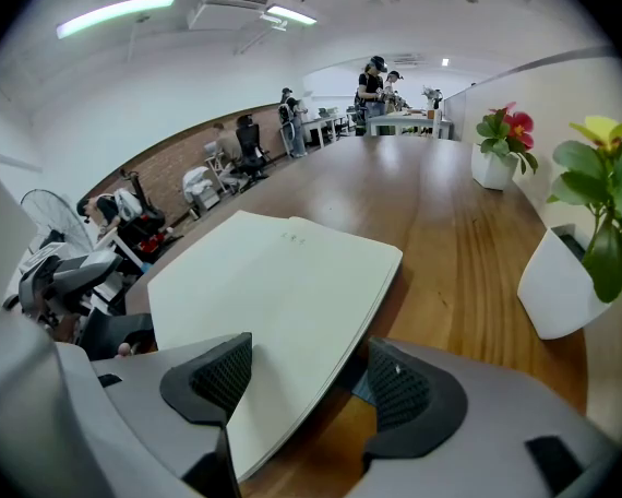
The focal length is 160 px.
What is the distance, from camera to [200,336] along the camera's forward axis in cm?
12.4

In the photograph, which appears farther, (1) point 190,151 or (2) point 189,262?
(1) point 190,151

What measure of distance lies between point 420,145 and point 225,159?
118.07 inches

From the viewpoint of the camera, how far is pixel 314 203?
0.26 m

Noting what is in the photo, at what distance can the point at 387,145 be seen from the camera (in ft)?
1.53

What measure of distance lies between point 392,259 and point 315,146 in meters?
4.85

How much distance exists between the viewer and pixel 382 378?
0.06 m

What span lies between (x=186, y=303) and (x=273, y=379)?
0.433 feet

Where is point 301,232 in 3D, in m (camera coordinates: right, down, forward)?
(-0.010, -0.019, 0.183)

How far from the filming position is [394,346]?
6.4 centimetres

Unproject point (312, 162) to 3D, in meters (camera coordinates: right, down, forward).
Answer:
(0.006, -0.257, 0.453)

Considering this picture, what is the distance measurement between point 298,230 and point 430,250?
0.14 meters

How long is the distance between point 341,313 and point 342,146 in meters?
0.62

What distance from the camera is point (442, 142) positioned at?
44.9 cm

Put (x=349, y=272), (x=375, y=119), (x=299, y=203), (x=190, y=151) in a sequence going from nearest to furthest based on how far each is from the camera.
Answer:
1. (x=349, y=272)
2. (x=299, y=203)
3. (x=375, y=119)
4. (x=190, y=151)

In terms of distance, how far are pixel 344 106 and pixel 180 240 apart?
701.7 centimetres

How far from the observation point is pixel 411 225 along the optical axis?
17.4cm

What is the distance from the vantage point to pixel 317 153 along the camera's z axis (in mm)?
531

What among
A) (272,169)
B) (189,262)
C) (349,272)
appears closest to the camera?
(349,272)

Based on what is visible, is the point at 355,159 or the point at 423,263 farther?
the point at 355,159

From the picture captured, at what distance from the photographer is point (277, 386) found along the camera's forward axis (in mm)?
80

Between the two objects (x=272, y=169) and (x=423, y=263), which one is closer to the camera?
(x=423, y=263)

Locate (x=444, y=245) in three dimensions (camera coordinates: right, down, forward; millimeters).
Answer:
(138, -5, 142)
